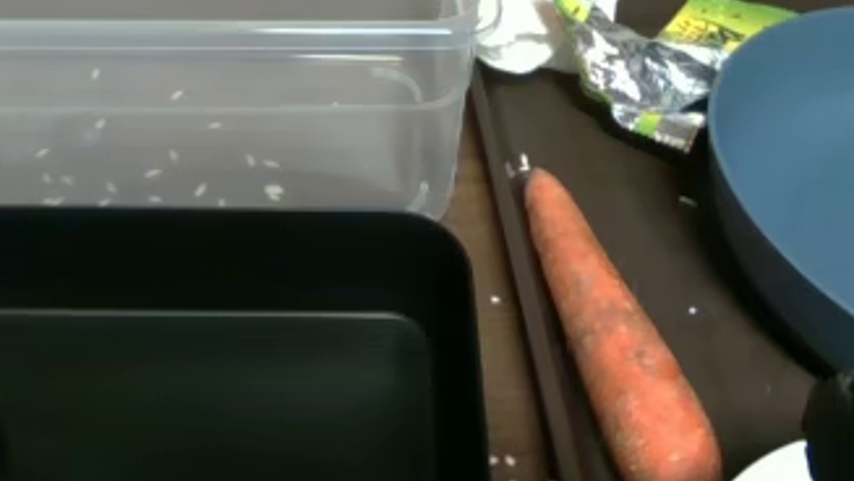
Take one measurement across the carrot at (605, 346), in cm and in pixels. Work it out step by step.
Physical size: about 2.5 cm
Edge pixels: (579, 360), (651, 324)
Apparent size = sqrt((651 - 579)^2 + (360 - 324)^2) = 80 px
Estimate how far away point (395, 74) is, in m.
0.263
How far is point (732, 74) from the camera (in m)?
0.319
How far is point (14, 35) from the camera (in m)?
0.245
